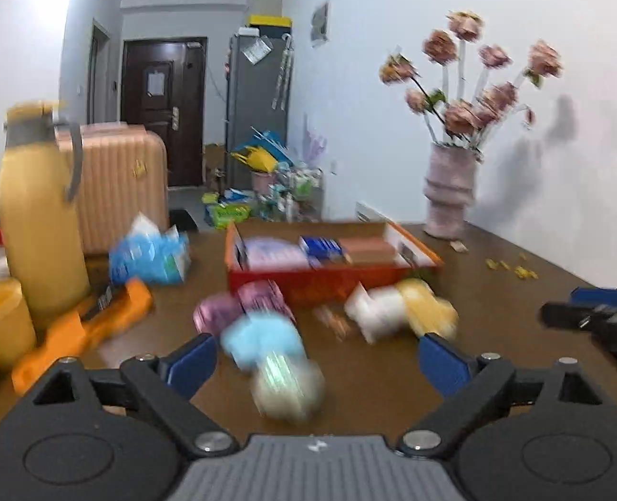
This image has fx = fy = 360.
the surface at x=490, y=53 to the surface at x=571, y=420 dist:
75 centimeters
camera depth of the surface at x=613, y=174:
56 centimeters
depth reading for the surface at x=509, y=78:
81 centimeters
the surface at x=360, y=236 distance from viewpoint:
73 centimeters
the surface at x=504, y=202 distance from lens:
91 centimeters
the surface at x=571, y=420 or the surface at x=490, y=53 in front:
the surface at x=571, y=420
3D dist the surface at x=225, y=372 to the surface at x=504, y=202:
89 centimeters
